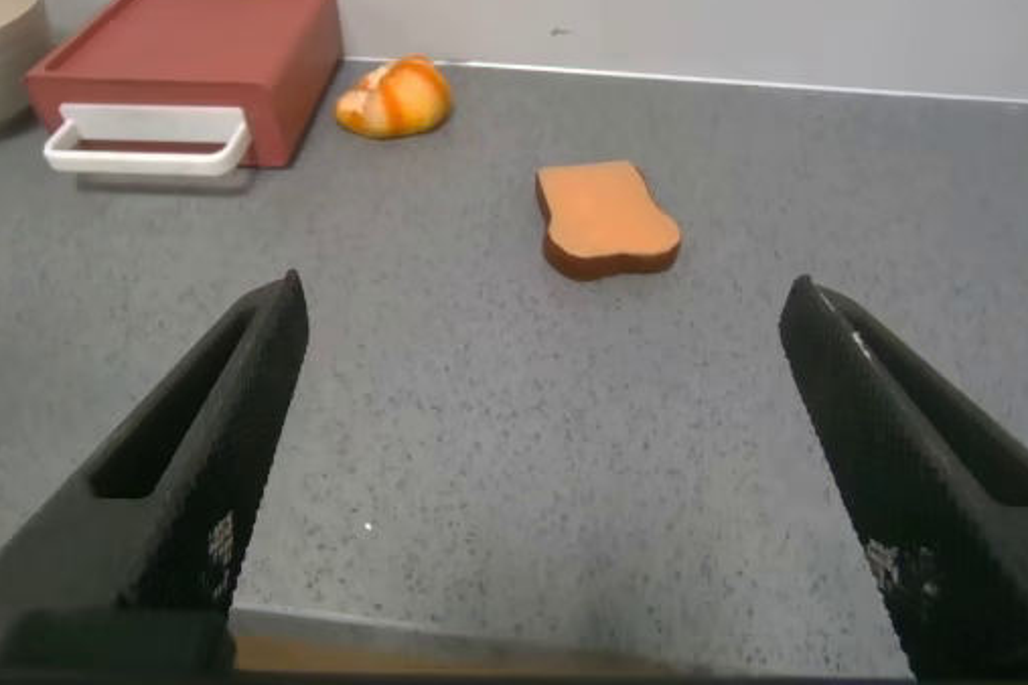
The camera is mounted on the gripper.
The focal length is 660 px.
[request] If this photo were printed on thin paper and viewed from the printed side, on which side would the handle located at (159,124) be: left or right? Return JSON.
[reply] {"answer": "left"}
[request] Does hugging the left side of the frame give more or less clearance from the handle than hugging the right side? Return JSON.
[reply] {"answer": "less"}
